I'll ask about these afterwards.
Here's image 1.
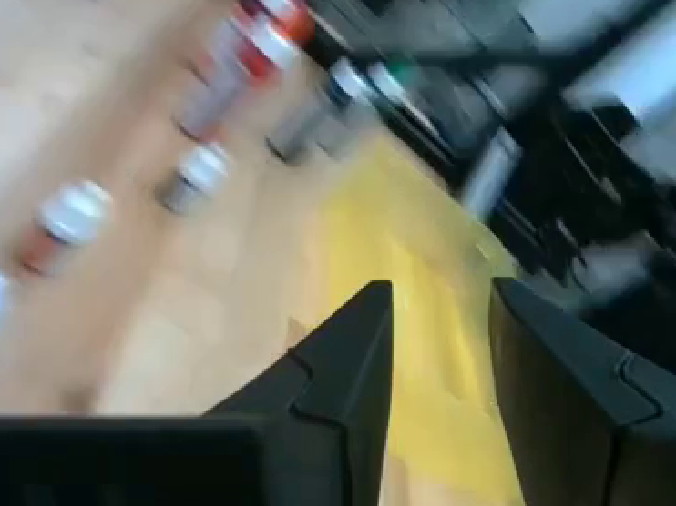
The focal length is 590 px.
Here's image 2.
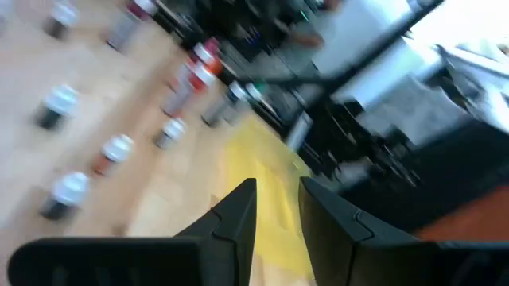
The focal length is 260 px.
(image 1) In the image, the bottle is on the left.
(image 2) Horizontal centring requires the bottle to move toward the right.
